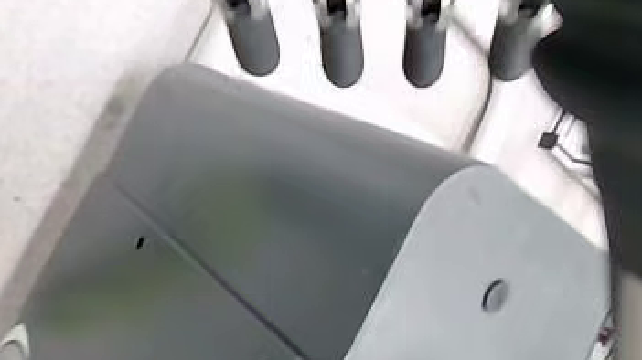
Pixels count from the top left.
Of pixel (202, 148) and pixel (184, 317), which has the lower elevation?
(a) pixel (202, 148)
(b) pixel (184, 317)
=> a
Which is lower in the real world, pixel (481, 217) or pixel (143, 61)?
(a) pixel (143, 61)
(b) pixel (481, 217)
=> a
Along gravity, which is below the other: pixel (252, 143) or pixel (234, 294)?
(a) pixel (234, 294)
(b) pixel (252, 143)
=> b
